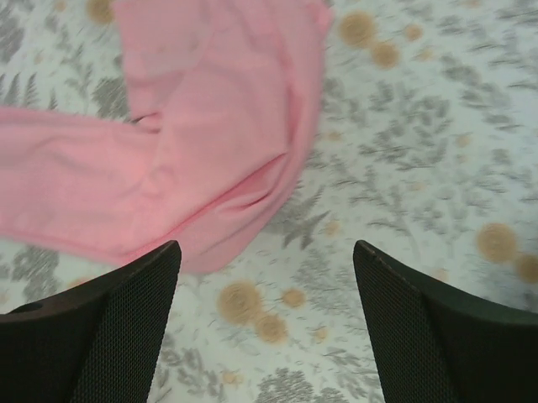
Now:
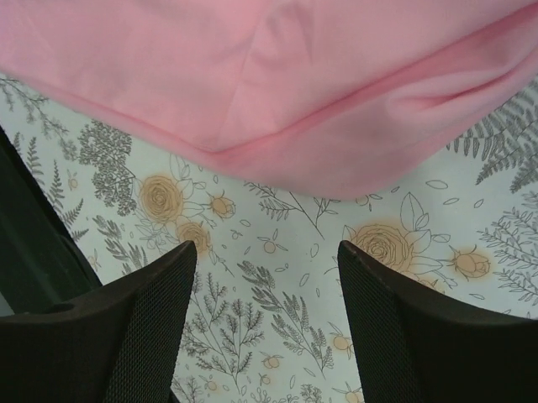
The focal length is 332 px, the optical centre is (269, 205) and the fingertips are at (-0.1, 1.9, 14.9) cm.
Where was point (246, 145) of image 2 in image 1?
[144, 247]
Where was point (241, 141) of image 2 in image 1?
[141, 245]
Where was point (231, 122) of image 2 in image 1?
[133, 234]
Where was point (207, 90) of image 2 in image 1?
[115, 216]
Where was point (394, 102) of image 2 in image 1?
[219, 212]
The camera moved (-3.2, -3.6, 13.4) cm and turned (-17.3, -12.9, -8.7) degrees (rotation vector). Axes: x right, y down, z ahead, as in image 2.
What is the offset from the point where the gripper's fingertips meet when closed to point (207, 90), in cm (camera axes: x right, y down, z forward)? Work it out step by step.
Match in image 1: (115, 216)
Lens distortion: small
With the camera's turn undone = (115, 216) rotated by (17.3, 12.9, 8.7) degrees = (202, 99)
Shift in y = 99 − 90 = 9 px, too small to triangulate
Estimated depth ≈ 23.4 cm
Right of the camera = (x − centre x) × depth ÷ focal length = (207 − 269) × 23.4 ÷ 332 = -4.4 cm
Down from the camera = (y − centre y) × depth ÷ focal length = (90 − 205) × 23.4 ÷ 332 = -8.1 cm
Offset = (right, down, depth) − fingertips = (-4.4, -8.1, 23.4) − (-0.1, 1.9, 14.9) = (-4.3, -10.0, 8.5) cm
If I closed now, would that point be between the fingertips? no
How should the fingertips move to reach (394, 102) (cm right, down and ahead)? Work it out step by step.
Match in image 1: (219, 212)
Lens distortion: small
With the camera's turn undone = (219, 212) rotated by (17.3, 12.9, 8.7) degrees = (301, 107)
Shift in x = 301 − 394 = -93 px
Pixels from centre = 301 − 269 = 32 px
Depth = (focal length × move right − pixels from centre × move ahead) ÷ shift = (332 × (-3.2) − 32 × 13.4) ÷ (-93) = (-1062.4 − 428.8) ÷ (-93) = -1491.2 ÷ (-93) = 16.0 cm
Right of the camera = (x − centre x) × depth ÷ focal length = (394 − 269) × 16.0 ÷ 332 = 6.0 cm
Down from the camera = (y − centre y) × depth ÷ focal length = (102 − 205) × 16.0 ÷ 332 = -5.0 cm
Offset = (right, down, depth) − fingertips = (6.0, -5.0, 16.0) − (-0.1, 1.9, 14.9) = (6.1, -6.9, 1.1) cm
If I closed now, would that point be between the fingertips? no
